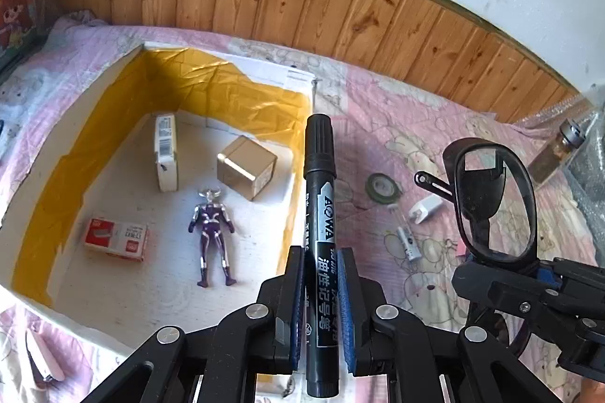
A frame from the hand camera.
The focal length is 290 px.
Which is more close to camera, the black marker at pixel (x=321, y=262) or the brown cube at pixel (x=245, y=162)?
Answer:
black marker
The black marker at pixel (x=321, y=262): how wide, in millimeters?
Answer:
13
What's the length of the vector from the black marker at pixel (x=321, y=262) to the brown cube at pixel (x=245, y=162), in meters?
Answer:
0.210
